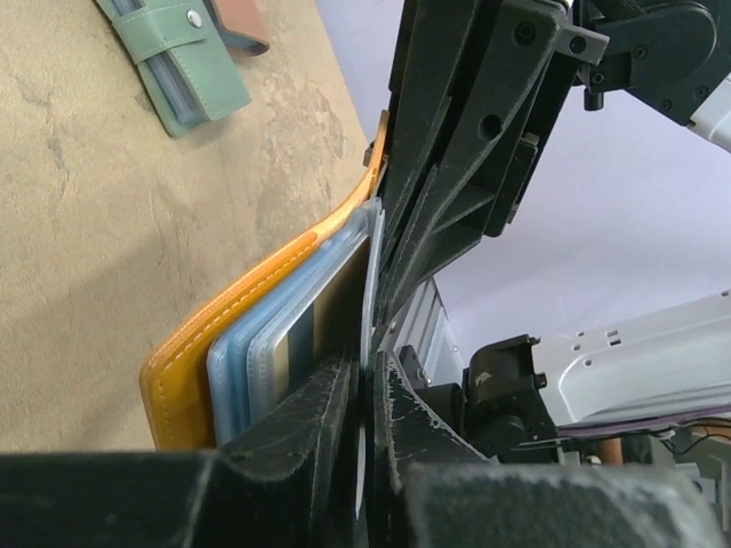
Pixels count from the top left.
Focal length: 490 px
How far is the surface at (586, 353) from me, looking through this camera (mm)?
Around 386 millimetres.
Need depth of the surface at (320, 235) from the camera. Answer in mm.
The surface at (320, 235) sits about 146 millimetres away.
Is the surface at (232, 82) in excess of 800 millimetres from the lens? Reply YES or NO.
NO
Which one is farther, camera-wise: the surface at (167, 160) or the surface at (29, 389)?
That would be the surface at (167, 160).
The surface at (149, 475) closer than 18 millimetres to the lens? Reply YES or NO.
NO
How far is the surface at (612, 375) from where the picture was taken (mm)?
373 millimetres or so.
From the surface at (149, 475), how far is the surface at (586, 353) (mm)?
That's roughly 404 millimetres.
